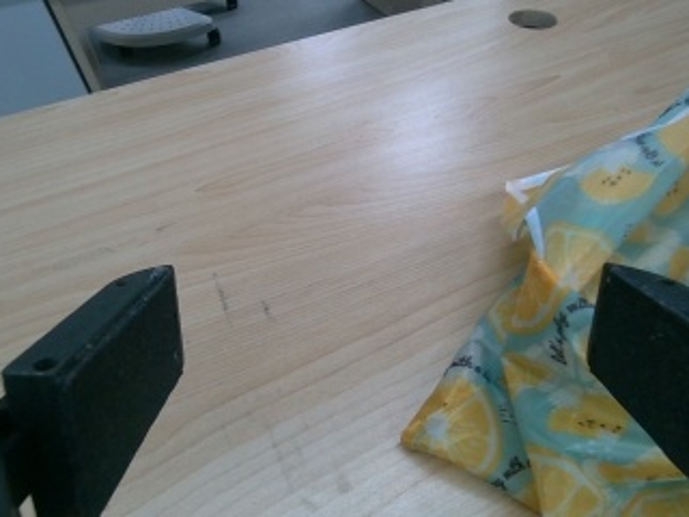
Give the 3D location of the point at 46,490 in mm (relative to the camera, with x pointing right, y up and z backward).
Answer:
(-40, -31, -61)

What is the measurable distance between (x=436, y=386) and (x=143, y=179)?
10.09 inches

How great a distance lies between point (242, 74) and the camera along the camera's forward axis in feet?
1.435

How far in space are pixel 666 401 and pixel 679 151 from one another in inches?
7.55

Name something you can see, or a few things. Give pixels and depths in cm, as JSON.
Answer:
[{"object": "cloth", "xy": [580, 255], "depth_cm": 20.0}]

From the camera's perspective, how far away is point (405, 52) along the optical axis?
0.455 metres

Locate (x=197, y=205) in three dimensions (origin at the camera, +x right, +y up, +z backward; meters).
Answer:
(-0.102, 0.036, -0.320)

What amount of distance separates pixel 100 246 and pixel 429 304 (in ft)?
0.692

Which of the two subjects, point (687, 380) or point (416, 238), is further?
point (416, 238)

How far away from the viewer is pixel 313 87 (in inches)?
16.44

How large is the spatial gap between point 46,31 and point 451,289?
128.4 centimetres

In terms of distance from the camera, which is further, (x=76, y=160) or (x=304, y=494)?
(x=76, y=160)

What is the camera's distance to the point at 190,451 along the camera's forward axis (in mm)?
210

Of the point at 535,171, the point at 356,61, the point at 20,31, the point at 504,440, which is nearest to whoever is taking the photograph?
the point at 504,440

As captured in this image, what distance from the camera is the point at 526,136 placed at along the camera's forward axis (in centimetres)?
35.9

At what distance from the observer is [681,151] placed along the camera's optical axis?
0.222 meters

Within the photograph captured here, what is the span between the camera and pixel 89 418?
0.064 meters

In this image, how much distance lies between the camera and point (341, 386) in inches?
9.04
